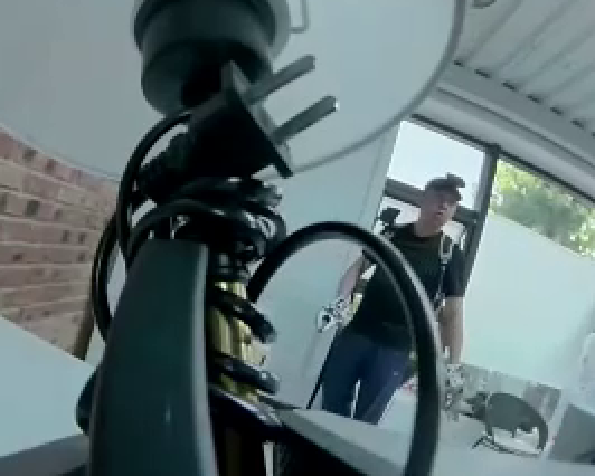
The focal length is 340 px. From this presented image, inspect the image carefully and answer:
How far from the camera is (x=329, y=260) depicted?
7.723ft

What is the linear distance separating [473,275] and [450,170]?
2.920 feet

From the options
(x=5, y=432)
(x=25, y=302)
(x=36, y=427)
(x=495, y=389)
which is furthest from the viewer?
(x=495, y=389)

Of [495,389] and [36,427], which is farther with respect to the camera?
[495,389]

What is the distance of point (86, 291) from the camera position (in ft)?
3.326

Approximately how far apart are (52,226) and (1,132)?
321 mm

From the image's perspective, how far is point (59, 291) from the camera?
0.853 metres

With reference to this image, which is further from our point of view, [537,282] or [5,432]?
[537,282]

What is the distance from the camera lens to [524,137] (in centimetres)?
252.2

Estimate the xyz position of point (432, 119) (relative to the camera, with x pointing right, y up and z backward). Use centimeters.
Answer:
(114.8, 98.7, -275.1)

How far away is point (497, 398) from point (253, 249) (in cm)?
302.3

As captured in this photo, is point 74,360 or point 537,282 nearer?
point 74,360

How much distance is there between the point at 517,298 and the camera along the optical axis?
9.192ft

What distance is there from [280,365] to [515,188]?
8.230 feet

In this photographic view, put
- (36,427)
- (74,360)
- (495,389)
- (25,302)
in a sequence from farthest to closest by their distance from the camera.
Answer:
(495,389) > (25,302) > (74,360) > (36,427)

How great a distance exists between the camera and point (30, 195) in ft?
2.072

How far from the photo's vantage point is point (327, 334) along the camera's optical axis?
2.339 m

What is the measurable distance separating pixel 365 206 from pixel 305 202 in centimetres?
43.5

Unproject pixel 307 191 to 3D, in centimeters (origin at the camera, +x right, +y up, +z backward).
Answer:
(7.3, 32.7, -235.5)

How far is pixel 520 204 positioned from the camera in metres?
2.839

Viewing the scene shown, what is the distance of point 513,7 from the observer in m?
1.768

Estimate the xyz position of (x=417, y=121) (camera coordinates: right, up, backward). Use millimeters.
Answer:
(1010, 964, -2754)

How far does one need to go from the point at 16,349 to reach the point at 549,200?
3769 mm
